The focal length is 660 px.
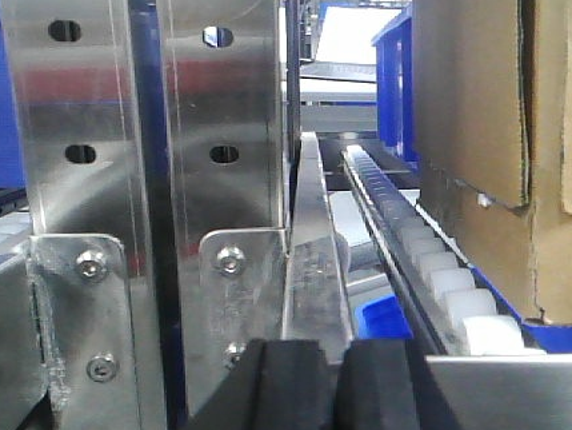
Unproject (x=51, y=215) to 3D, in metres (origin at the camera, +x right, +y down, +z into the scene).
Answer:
(-0.097, 0.000, 0.281)

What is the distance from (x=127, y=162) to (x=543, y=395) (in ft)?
0.587

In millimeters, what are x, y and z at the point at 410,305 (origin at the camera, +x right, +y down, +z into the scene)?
(62, 45, 327)

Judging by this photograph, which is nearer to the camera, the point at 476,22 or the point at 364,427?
the point at 364,427

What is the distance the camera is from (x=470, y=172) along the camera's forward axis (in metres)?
0.319

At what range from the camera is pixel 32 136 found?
10.66 inches

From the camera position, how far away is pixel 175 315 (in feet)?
1.002

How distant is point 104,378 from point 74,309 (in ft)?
0.117

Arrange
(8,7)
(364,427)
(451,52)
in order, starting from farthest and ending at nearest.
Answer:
(451,52), (8,7), (364,427)

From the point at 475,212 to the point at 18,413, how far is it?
22.7cm

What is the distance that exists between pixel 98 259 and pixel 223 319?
0.198 feet

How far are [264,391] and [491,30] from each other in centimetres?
23.9

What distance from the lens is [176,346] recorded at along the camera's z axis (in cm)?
31.0

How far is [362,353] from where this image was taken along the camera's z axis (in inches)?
3.75

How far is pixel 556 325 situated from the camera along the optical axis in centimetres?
26.6

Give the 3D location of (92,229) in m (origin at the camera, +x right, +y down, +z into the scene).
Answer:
(-0.081, 0.006, 0.283)

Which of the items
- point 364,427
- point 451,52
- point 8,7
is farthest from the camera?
point 451,52

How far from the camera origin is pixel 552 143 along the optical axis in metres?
0.245

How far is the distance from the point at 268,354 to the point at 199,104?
186mm

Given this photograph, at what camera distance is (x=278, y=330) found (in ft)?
0.984

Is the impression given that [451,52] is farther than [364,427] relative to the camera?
Yes

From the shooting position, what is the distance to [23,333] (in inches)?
11.36
